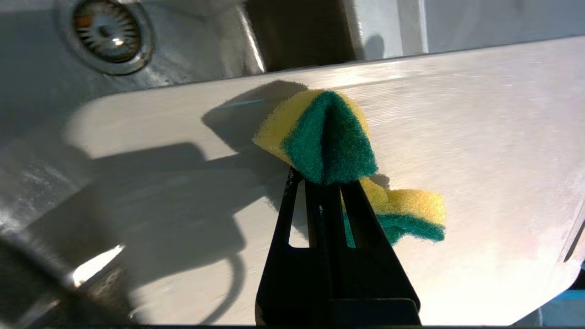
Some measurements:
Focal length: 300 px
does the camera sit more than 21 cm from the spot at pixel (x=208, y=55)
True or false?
True
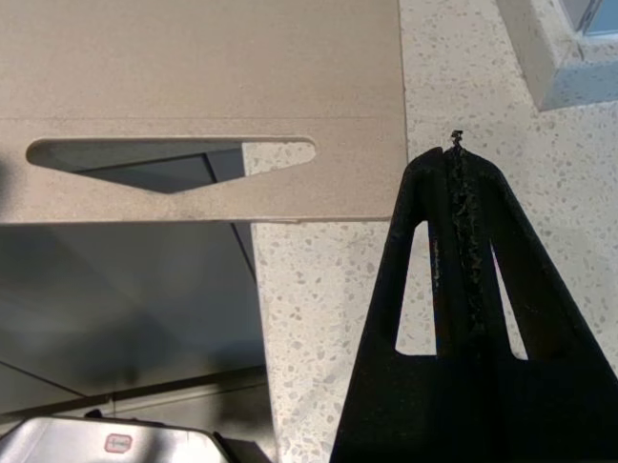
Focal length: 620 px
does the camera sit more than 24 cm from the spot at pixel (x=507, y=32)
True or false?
True
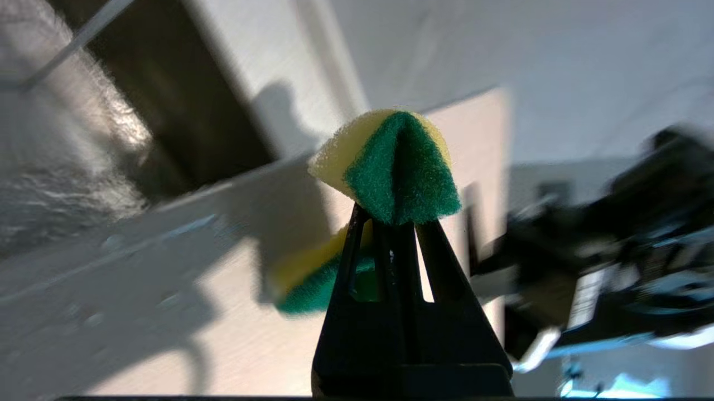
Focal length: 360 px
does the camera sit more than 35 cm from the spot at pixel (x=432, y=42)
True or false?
True
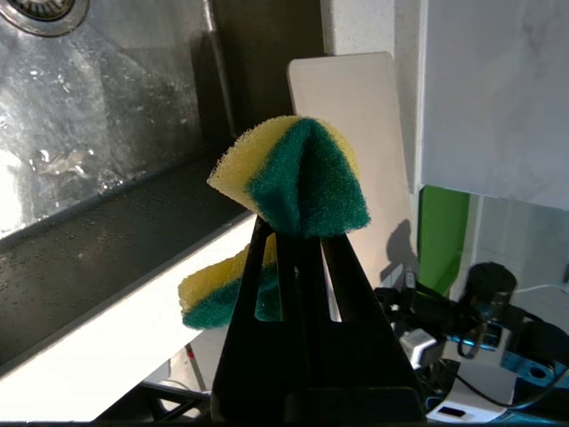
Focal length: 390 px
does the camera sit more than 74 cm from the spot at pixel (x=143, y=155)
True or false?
False
